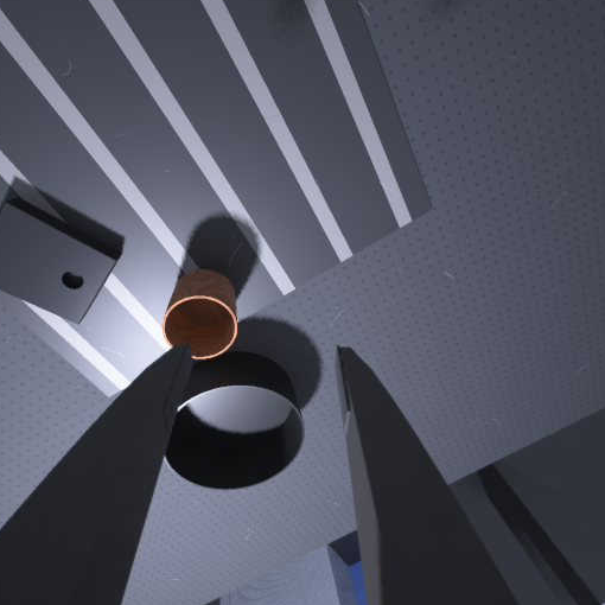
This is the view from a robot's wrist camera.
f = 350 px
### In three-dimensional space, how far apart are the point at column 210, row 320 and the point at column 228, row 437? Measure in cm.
14.2

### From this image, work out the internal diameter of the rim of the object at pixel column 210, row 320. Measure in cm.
4.9

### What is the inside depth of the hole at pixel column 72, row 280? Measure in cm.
0.9

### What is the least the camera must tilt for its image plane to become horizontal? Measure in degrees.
29

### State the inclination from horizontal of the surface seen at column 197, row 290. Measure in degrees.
90

